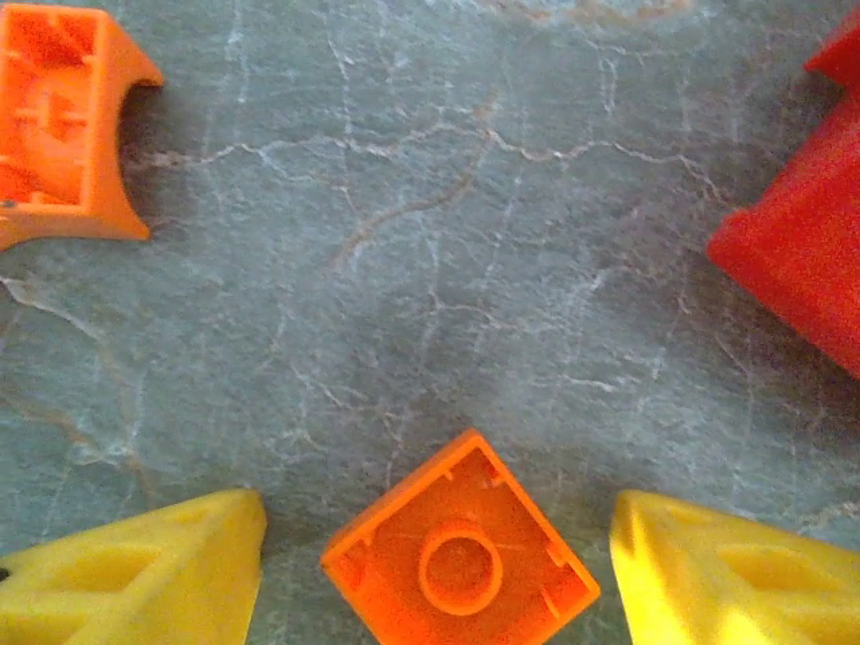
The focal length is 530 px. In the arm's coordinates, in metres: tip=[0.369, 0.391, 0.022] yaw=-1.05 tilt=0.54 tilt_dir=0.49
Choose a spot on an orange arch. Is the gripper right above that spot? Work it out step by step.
Orange arch: pixel (61, 121)
Spot straight below the gripper: (437, 515)
Gap right in the image ~ -0.059 m
Gap up in the image ~ 0.065 m
Image right, in the arm's axes = (cos(yaw), sin(yaw)) = (cos(-1.05), sin(-1.05)) = (0.498, -0.867)
Image up, in the arm's axes = (-sin(yaw), cos(yaw)) = (0.867, 0.498)
Move = gap right * image right + gap up * image up = -0.059 * (0.498, -0.867) + 0.065 * (0.867, 0.498) = (0.027, 0.084) m
Goal = tip + move = (0.369, 0.391) + (0.027, 0.084) = (0.396, 0.475) m
Length of the move = sqrt(0.027**2 + 0.084**2) = 0.088 m
Lined up (within 0.02 m)? 0.088 >= 0.02, so no
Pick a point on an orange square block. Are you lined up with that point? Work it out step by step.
Orange square block: pixel (461, 558)
Spot straight below the gripper: (437, 515)
Gap right in the image ~ 0.004 m
Gap up in the image ~ -0.006 m
Image right, in the arm's axes = (cos(yaw), sin(yaw)) = (cos(-1.05), sin(-1.05)) = (0.498, -0.867)
Image up, in the arm's axes = (-sin(yaw), cos(yaw)) = (0.867, 0.498)
Move = gap right * image right + gap up * image up = 0.004 * (0.498, -0.867) + (-0.006) * (0.867, 0.498) = (-0.003, -0.006) m
Goal = tip + move = (0.369, 0.391) + (-0.003, -0.006) = (0.366, 0.385) m
Length of the move = sqrt((-0.003)**2 + (-0.006)**2) = 0.007 m
Lined up (within 0.02 m)? 0.007 < 0.02, so yes
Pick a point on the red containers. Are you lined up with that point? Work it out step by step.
Red containers: pixel (806, 255)
Spot straight below the gripper: (437, 515)
Gap right in the image ~ 0.046 m
Gap up in the image ~ 0.039 m
Image right, in the arm's axes = (cos(yaw), sin(yaw)) = (cos(-1.05), sin(-1.05)) = (0.498, -0.867)
Image up, in the arm's axes = (-sin(yaw), cos(yaw)) = (0.867, 0.498)
Move = gap right * image right + gap up * image up = 0.046 * (0.498, -0.867) + 0.039 * (0.867, 0.498) = (0.057, -0.020) m
Goal = tip + move = (0.369, 0.391) + (0.057, -0.020) = (0.426, 0.371) m
Length of the move = sqrt(0.057**2 + (-0.020)**2) = 0.060 m
Lined up (within 0.02 m)? 0.060 >= 0.02, so no
